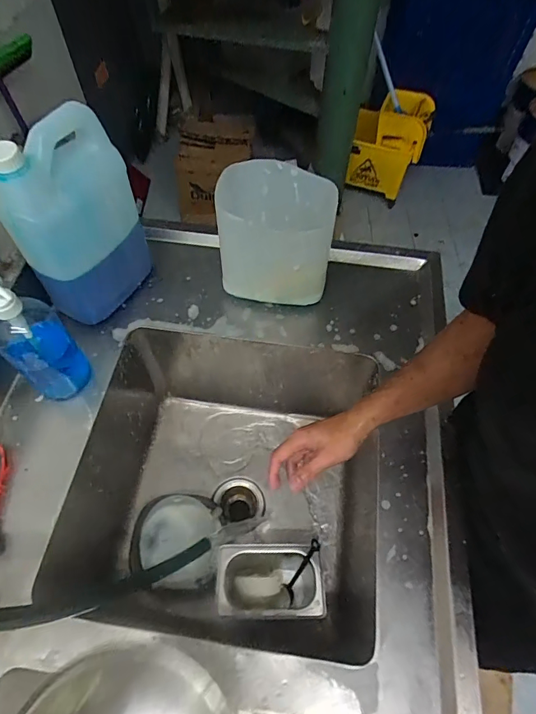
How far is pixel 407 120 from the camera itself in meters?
2.00

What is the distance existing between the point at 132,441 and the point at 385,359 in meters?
0.53

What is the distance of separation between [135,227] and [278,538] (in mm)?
670

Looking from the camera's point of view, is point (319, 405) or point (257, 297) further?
point (319, 405)

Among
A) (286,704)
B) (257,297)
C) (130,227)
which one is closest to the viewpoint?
(286,704)

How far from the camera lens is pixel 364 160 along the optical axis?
209.2 centimetres

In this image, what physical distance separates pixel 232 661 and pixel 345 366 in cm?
48.4

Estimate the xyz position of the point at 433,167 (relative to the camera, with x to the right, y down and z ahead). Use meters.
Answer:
(0.915, -1.048, 2.348)

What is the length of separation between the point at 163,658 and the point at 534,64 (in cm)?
291.0

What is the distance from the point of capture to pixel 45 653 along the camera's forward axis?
530 millimetres

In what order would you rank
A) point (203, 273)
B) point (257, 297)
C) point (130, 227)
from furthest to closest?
point (203, 273)
point (257, 297)
point (130, 227)

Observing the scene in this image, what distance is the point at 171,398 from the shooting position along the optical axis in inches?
40.32

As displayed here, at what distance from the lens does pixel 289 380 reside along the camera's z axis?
2.949ft

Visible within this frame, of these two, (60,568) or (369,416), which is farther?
(60,568)

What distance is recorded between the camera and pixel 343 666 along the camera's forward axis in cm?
52.7

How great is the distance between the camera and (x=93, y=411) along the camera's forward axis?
2.303 ft

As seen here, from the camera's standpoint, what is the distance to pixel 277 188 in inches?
28.20

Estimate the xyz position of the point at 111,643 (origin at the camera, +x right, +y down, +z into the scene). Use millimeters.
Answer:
(-198, 361, 537)

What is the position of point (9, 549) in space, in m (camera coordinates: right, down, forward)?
(-0.362, 0.270, 0.596)

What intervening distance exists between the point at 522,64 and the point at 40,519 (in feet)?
9.23

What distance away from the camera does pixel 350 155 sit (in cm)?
202.5

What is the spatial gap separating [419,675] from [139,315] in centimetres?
69.5

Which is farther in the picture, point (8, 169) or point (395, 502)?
point (395, 502)
